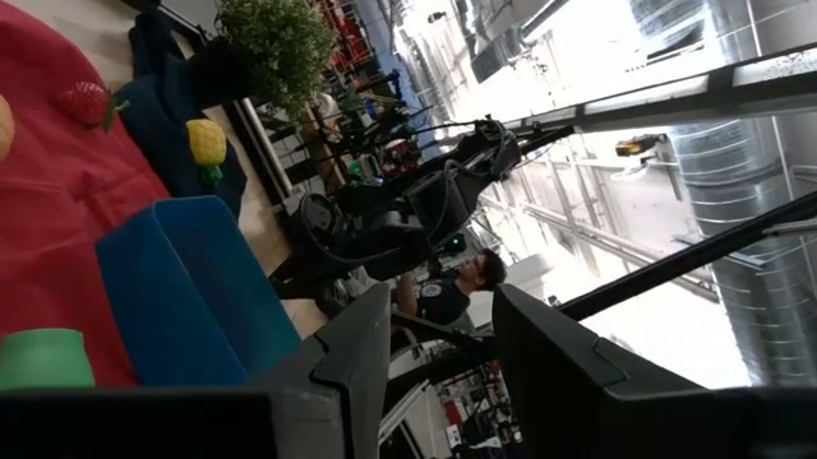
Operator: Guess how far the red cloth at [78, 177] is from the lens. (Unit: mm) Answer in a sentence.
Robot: From the lens, the red cloth at [78, 177] is about 299 millimeters away.
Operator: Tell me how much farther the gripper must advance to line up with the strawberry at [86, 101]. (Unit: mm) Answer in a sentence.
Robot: Depth-wise, along the approach, the strawberry at [86, 101] lies in front of the fingers by 245 millimeters.
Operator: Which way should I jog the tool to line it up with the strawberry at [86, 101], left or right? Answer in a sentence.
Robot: Relative to the gripper, the strawberry at [86, 101] is on the left.
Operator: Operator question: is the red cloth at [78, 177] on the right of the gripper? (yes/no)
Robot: no
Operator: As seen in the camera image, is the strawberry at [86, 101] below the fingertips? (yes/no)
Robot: No.
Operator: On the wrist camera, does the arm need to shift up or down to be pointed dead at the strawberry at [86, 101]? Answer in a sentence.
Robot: To point right at the strawberry at [86, 101], the image-frame shift for the gripper is up.
